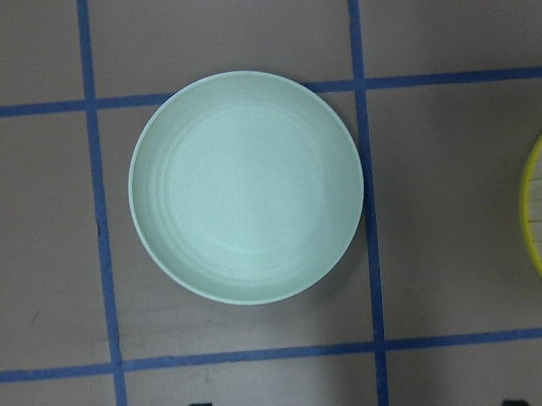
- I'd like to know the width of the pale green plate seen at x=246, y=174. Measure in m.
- 0.198 metres
